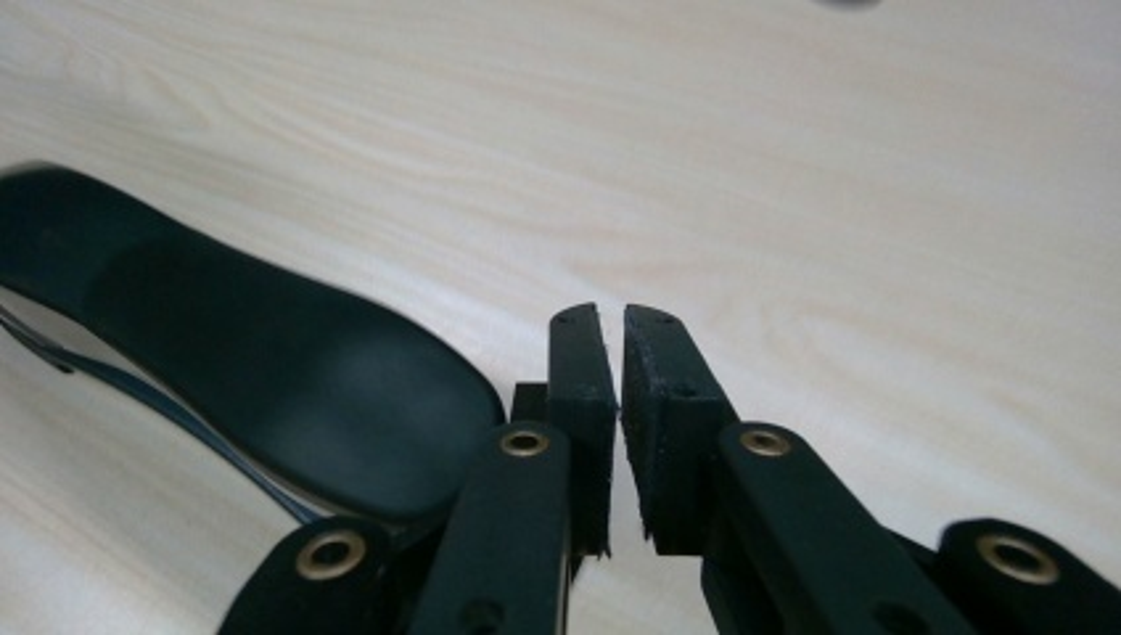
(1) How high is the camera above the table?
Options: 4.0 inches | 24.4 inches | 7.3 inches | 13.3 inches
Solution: 7.3 inches
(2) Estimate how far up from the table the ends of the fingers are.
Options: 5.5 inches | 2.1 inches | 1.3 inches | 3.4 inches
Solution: 3.4 inches
